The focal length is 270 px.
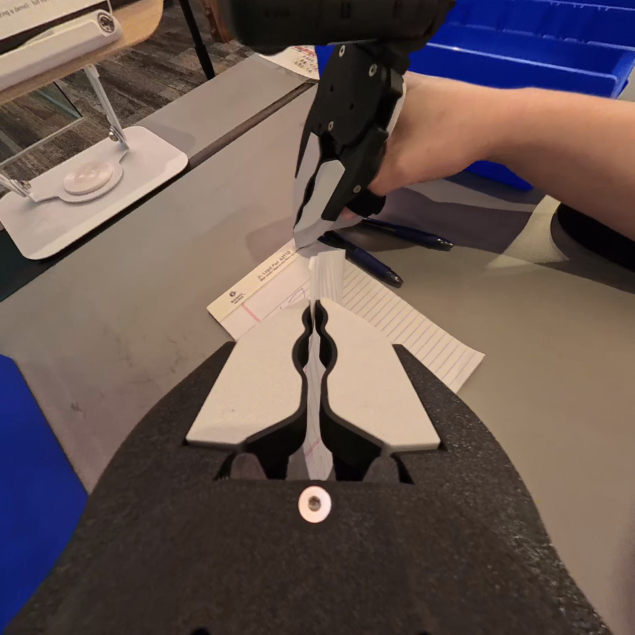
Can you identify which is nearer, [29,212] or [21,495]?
[21,495]

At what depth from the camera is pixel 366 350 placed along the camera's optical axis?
3.69 inches

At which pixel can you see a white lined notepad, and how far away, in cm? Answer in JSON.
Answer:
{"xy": [261, 292], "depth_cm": 25.4}

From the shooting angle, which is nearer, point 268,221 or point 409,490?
point 409,490

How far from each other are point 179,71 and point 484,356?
305.1 centimetres

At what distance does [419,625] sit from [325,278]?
136mm

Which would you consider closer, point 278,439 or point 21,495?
point 278,439

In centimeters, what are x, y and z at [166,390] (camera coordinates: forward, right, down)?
(22.1, -12.5, 6.1)

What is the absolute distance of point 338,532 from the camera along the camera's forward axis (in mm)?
46

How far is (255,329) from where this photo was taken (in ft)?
0.336

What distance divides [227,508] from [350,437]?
0.104 ft

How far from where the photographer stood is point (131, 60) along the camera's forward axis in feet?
7.678

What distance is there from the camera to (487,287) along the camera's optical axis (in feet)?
0.774

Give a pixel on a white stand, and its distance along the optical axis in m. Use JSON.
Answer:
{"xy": [86, 192], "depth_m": 0.337}

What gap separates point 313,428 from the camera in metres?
0.197

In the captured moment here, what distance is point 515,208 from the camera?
0.893ft

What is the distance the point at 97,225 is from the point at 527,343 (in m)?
0.458

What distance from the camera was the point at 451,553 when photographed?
0.143 ft

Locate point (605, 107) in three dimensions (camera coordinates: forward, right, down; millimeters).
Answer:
(166, 180, -131)
